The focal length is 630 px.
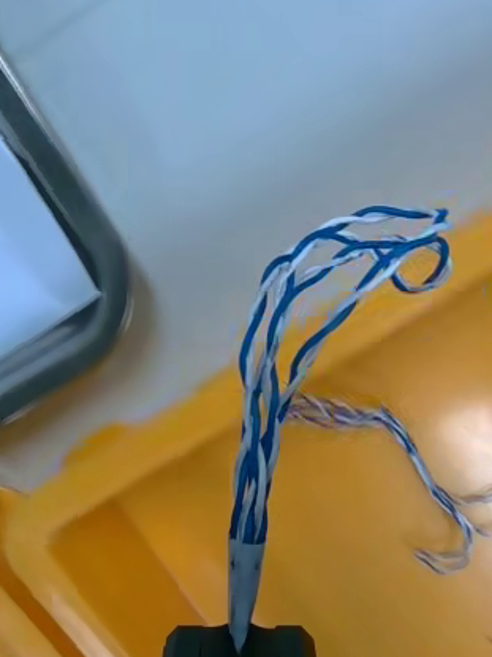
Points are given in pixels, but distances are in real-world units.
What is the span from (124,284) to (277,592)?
16.8 cm

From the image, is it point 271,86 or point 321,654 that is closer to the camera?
point 271,86

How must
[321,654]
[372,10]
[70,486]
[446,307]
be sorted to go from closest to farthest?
[70,486] < [372,10] < [446,307] < [321,654]

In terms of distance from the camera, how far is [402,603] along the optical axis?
30.7 centimetres

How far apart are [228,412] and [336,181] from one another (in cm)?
11.4

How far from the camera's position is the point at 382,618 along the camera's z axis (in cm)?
30.8

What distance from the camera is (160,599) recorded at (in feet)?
0.908

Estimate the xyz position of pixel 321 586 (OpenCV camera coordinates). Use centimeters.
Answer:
(3.7, 12.7, 30.4)

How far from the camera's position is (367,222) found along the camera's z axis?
271 mm

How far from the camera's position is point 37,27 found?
0.250m

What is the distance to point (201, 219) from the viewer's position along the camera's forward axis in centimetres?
26.9

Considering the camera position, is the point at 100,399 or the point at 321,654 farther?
the point at 321,654

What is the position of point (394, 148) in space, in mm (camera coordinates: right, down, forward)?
(63, -76, 266)

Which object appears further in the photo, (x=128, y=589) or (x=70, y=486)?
(x=128, y=589)

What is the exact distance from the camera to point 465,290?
10.87 inches

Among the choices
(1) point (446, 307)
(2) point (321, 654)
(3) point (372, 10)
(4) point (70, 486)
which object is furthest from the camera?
(2) point (321, 654)

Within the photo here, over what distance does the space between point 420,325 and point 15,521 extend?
185 millimetres

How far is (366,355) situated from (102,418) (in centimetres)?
12.3

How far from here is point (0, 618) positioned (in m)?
0.229

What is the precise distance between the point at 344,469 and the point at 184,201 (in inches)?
5.58

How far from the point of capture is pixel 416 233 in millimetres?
270

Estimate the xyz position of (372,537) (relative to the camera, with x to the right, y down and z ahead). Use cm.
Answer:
(6.1, 10.1, 29.9)

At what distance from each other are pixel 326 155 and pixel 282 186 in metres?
0.022
